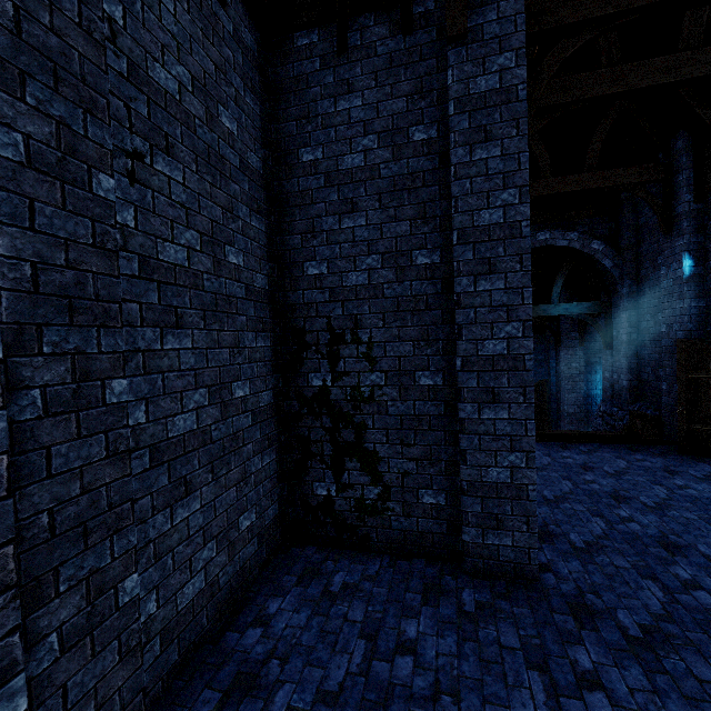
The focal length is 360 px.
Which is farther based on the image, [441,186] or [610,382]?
[610,382]

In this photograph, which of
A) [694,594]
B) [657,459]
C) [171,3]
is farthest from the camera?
[657,459]

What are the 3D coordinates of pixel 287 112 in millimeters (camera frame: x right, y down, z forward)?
(-950, -3374, 4941)

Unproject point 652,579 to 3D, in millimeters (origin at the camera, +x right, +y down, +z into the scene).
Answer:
(3422, 2578, 4094)

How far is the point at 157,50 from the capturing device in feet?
10.2

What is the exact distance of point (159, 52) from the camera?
313 centimetres

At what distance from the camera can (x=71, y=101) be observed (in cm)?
238

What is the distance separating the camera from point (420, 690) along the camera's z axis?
9.52 feet

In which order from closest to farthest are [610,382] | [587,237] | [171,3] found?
[171,3] → [587,237] → [610,382]

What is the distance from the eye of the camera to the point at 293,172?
4953 millimetres

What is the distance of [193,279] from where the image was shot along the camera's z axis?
11.4ft

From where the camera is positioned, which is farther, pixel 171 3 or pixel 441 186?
pixel 441 186

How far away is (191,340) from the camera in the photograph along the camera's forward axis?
3.41 m

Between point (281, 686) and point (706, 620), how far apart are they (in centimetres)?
409

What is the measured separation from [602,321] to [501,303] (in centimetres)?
1147

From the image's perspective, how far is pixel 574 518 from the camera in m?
5.53

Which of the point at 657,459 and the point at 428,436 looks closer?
the point at 428,436

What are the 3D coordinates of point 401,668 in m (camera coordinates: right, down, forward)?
(0.40, 2.73, 3.11)

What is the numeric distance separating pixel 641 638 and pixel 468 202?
4.67 m

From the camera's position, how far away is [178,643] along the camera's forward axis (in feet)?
10.3

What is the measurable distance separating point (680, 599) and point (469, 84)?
6.07m

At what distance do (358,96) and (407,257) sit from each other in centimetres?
223

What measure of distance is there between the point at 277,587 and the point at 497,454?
9.94ft
